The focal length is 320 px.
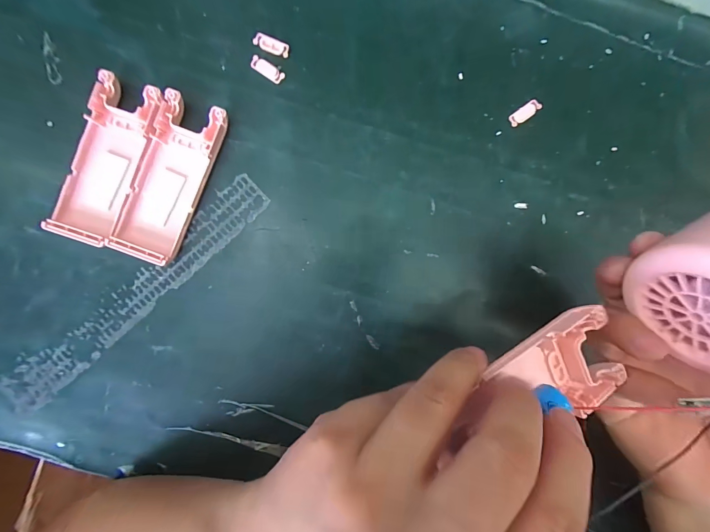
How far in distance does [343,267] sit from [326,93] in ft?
0.387

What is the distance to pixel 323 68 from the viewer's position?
0.214 meters

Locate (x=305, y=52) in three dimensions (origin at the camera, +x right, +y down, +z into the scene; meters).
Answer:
(-0.033, -0.144, 0.214)

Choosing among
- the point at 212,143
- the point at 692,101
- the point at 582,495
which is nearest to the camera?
the point at 582,495

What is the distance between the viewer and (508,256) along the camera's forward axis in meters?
0.217

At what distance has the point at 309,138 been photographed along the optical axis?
21.3 cm

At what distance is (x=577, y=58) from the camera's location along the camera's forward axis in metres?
0.219

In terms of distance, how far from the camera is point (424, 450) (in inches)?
3.75

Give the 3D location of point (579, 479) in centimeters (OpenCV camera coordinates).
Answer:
(6.7, 6.3, 9.4)

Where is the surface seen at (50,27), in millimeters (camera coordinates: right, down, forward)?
(-201, -157, 211)

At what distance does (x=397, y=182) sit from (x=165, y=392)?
20.4 cm

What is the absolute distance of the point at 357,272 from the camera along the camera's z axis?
21.2cm

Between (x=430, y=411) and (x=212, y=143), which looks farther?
(x=212, y=143)

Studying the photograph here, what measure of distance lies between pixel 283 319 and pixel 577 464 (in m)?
0.167

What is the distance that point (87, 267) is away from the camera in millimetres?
208

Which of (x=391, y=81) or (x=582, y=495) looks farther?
(x=391, y=81)

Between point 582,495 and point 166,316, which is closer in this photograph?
point 582,495

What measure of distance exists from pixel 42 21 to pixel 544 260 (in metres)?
0.370

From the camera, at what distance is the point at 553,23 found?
216 mm

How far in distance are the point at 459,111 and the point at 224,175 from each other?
0.165 m

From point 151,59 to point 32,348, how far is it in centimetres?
20.3

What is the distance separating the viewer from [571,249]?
0.218 meters

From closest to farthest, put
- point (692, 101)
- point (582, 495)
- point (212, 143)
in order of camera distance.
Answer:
1. point (582, 495)
2. point (212, 143)
3. point (692, 101)
